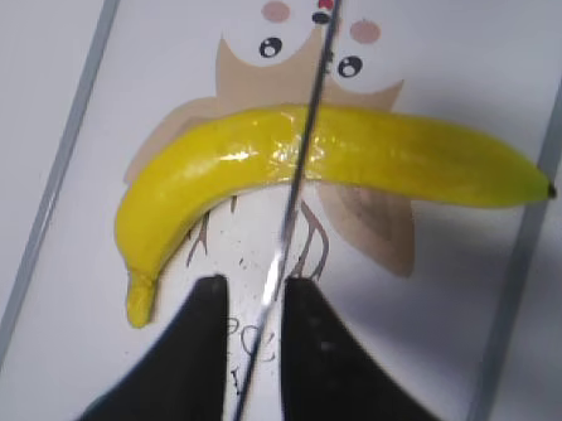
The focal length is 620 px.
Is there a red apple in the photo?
No, there is no red apple in the photo.
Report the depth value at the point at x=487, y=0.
~261 mm
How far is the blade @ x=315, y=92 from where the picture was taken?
~275 mm
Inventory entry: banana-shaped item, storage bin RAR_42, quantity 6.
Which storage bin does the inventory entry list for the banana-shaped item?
Bin RAR_42
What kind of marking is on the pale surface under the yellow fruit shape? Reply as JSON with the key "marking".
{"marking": "cartoon drawing with eyes and pink cheeks"}
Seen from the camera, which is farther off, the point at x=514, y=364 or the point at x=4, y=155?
the point at x=4, y=155
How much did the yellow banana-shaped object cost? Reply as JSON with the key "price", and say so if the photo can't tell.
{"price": "can't tell from the photo"}
